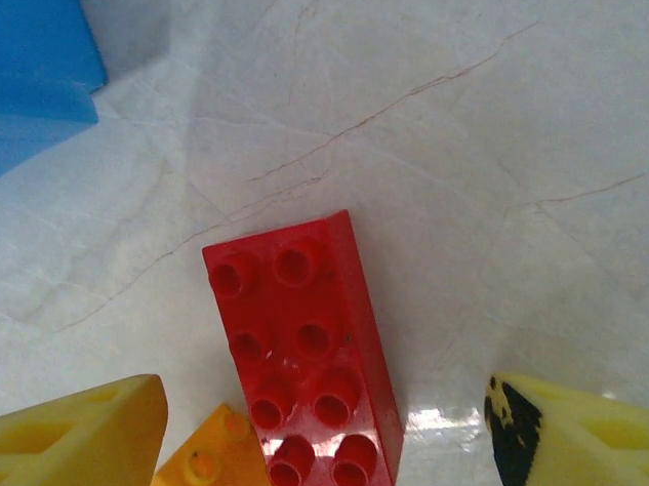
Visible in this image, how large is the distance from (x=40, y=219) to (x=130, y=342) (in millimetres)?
51

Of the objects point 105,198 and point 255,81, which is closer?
point 255,81

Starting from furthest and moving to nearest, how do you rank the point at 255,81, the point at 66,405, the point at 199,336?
the point at 199,336
the point at 255,81
the point at 66,405

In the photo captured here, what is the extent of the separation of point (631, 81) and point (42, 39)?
0.413ft

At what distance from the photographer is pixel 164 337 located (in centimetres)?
12.6

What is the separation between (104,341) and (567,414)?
0.439 ft

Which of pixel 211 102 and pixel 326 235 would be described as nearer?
pixel 326 235

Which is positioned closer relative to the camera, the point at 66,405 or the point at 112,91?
the point at 66,405

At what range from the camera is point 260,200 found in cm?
10.7

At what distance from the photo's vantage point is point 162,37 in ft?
0.348

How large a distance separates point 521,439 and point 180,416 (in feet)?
0.335

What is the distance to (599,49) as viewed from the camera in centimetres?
7.9

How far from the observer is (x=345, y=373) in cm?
8.8

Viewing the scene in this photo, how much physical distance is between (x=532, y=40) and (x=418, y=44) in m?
0.023

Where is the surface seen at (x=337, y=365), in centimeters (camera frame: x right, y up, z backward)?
(0.3, -2.7, -8.8)

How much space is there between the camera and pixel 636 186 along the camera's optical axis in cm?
8.2

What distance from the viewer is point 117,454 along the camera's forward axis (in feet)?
0.238

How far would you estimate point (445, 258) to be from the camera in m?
0.096

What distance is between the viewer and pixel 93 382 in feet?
0.460

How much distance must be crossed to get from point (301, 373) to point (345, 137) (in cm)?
5.6

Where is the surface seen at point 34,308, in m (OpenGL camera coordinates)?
(-0.104, -0.023, -0.142)

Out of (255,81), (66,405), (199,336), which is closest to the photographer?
(66,405)

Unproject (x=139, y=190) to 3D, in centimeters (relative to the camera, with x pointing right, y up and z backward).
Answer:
(-5.5, 1.6, -11.8)
